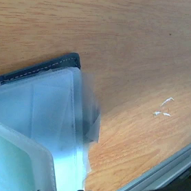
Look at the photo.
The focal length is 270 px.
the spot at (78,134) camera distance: 7.2 inches.
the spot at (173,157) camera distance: 15.7 inches.
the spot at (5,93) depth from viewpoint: 5.2 inches.
